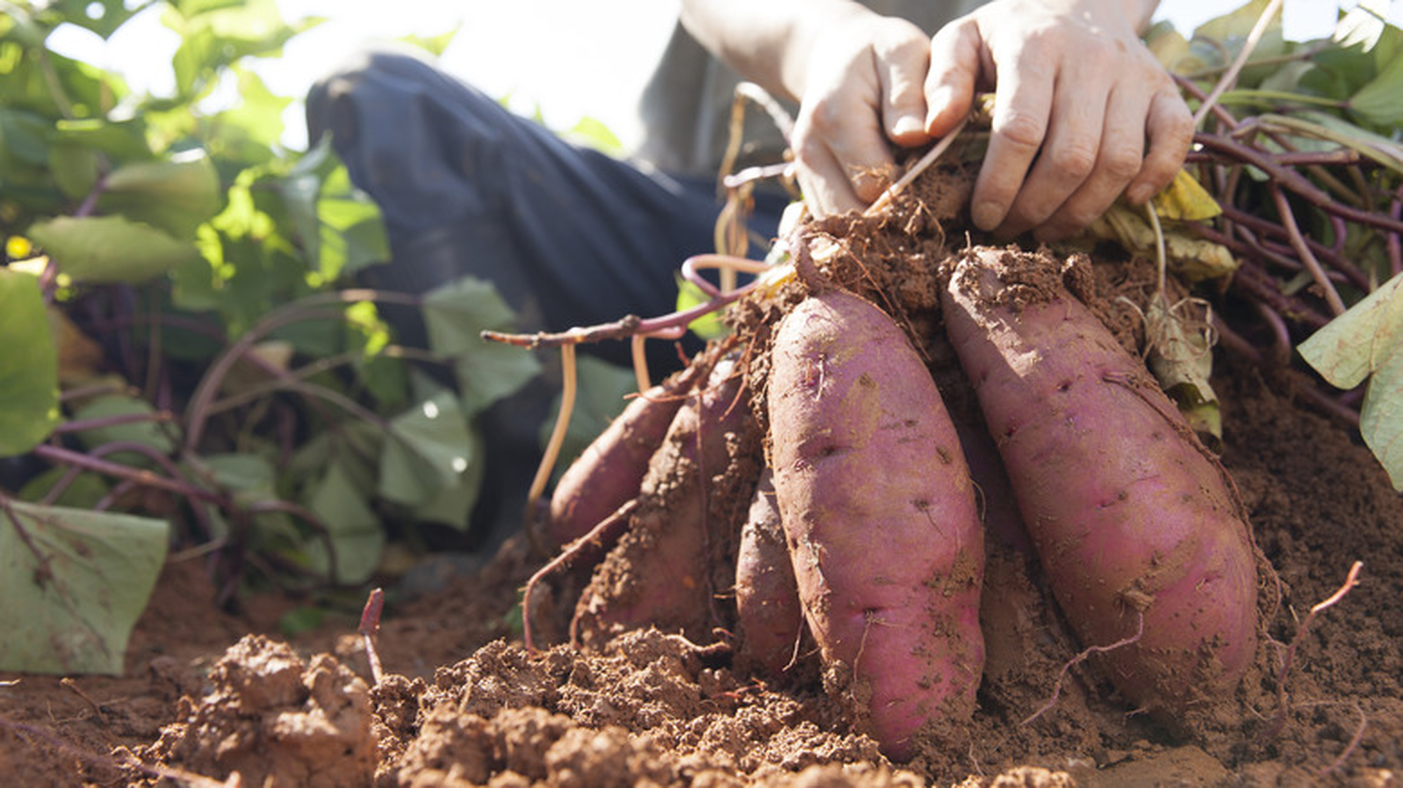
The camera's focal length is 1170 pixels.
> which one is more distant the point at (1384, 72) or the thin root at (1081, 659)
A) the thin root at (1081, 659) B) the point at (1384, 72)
B)
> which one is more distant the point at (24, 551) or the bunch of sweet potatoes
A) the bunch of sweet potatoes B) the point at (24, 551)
B)
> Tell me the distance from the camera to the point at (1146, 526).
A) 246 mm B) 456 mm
B)
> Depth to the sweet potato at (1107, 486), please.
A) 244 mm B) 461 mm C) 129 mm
B)
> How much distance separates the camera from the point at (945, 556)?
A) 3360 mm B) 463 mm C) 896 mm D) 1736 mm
B)
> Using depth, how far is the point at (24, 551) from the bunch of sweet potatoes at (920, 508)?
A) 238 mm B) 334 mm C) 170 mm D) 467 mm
D)
